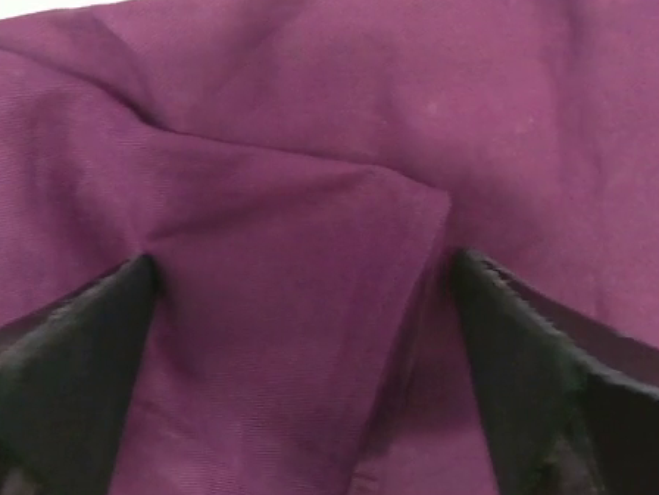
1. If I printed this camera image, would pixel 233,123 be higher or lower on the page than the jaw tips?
Higher.
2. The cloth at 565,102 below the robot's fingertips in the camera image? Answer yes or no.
No.
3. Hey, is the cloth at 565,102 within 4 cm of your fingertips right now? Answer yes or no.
No.
